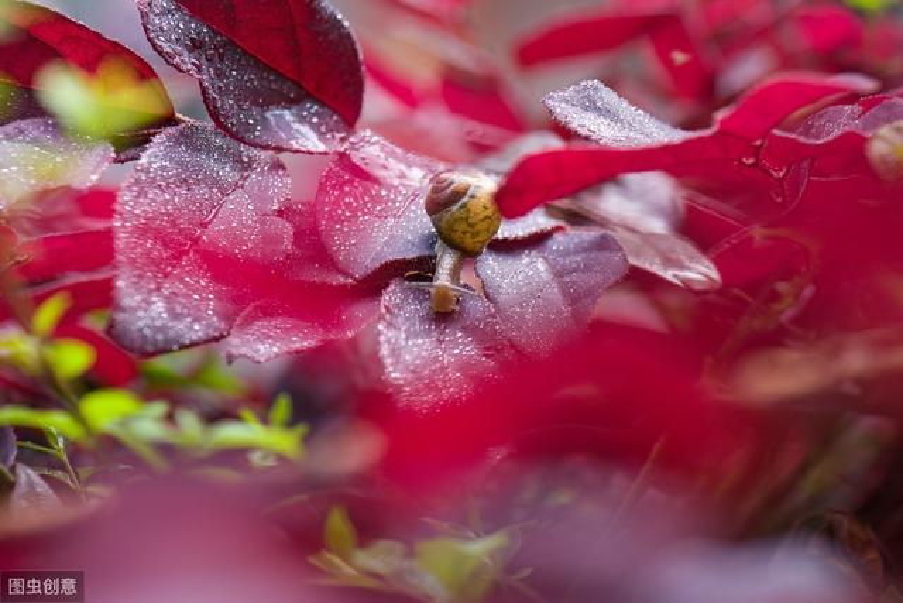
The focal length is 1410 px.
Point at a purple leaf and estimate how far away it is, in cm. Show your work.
Pixel: (196, 239)
Endpoints: (148, 352), (233, 143)
Size in the image = √((233 − 148)² + (352 − 143)²) = 226 px
Real size ≈ 3.1 cm
Depth = focal length × real size / size in the image = 1410 × 3.1 / 226 = 19.3 cm
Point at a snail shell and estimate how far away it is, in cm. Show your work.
Pixel: (463, 211)
Endpoints: (447, 172), (481, 252)
Size in the image = √((481 − 447)² + (252 − 172)²) = 87 px
Real size ≈ 1.3 cm
Depth = focal length × real size / size in the image = 1410 × 1.3 / 87 = 21.1 cm
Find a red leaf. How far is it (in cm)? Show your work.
Pixel: (661, 139)
Endpoints: (508, 175), (872, 85)
Size in the image = √((872 − 508)² + (175 − 85)²) = 375 px
Real size ≈ 5.3 cm
Depth = focal length × real size / size in the image = 1410 × 5.3 / 375 = 19.9 cm
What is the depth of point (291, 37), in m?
0.221
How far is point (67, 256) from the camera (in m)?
0.237
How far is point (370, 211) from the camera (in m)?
0.214
